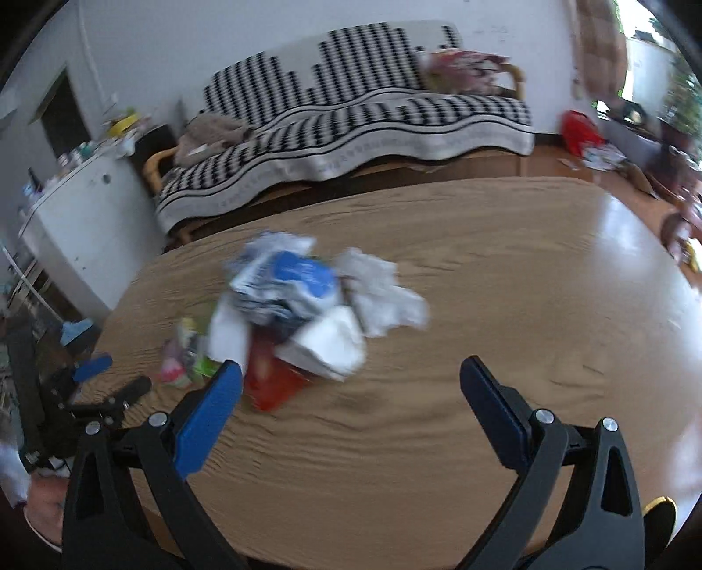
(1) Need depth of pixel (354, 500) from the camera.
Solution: Roughly 6.8in.
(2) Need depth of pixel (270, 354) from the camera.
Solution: Roughly 10.2in.
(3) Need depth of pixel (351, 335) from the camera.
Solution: Roughly 9.4in.
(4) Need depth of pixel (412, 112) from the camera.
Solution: Roughly 31.3in.
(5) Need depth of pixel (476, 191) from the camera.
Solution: Roughly 16.6in.
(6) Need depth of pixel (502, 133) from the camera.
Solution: Roughly 31.2in.
